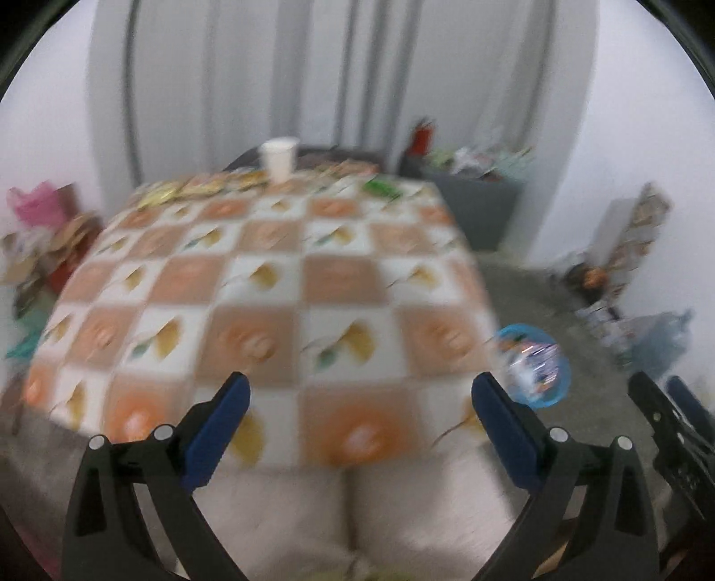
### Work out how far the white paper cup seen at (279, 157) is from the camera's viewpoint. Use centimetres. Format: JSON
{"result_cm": 47.7}

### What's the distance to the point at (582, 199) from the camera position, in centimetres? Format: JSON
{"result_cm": 101.7}

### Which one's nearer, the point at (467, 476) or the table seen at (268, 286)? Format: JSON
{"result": "point at (467, 476)"}

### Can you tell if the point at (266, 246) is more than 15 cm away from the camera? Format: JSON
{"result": true}

